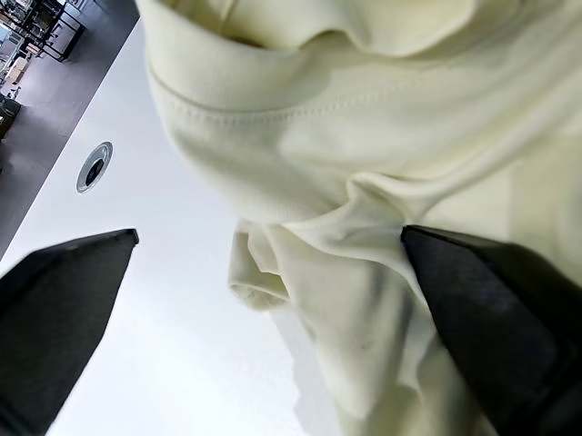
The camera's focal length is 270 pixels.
From the viewpoint of this photo, the surface at 300,222 is 3.8 in away.
The camera sees the surface at 184,343 at a depth of 6.0 in.
The surface at 69,262 appears at a camera distance of 2.7 in.
The estimated distance from the surface at 300,222 to the surface at 355,260 is 0.9 in.
